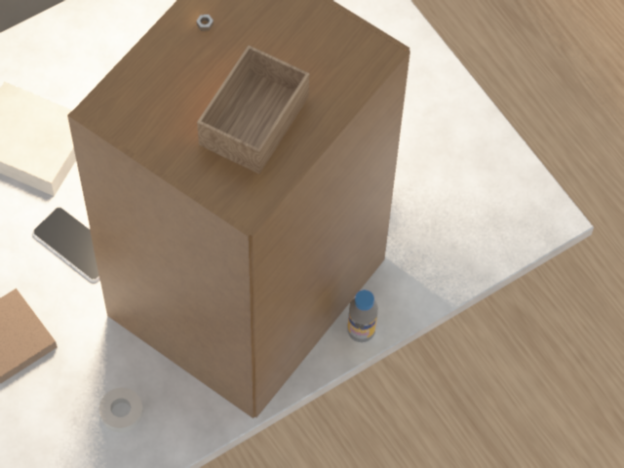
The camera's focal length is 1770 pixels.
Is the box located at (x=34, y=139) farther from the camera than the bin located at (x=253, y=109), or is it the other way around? Given the box located at (x=34, y=139) and the bin located at (x=253, y=109), the farther one from the lens is the box.
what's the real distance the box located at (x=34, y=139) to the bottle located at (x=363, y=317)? The 3D distance between the box located at (x=34, y=139) and the bottle located at (x=363, y=317) comes to 0.64 m.
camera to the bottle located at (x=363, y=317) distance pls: The photo places the bottle located at (x=363, y=317) at a depth of 2.76 m.
